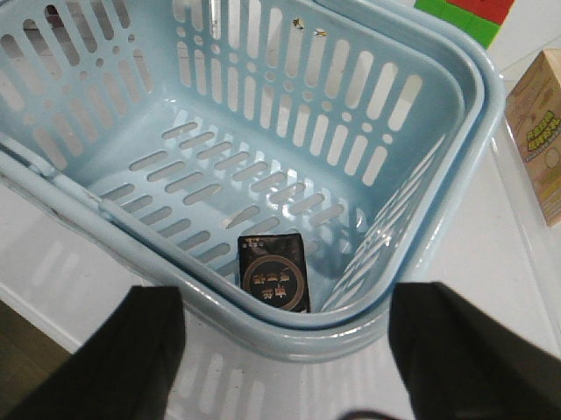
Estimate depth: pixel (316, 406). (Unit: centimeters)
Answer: 33.5 cm
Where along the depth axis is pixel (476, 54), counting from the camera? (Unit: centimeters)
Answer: 26.6 cm
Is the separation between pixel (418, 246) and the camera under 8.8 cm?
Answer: Nope
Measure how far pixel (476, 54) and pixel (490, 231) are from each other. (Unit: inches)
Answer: 8.4 in
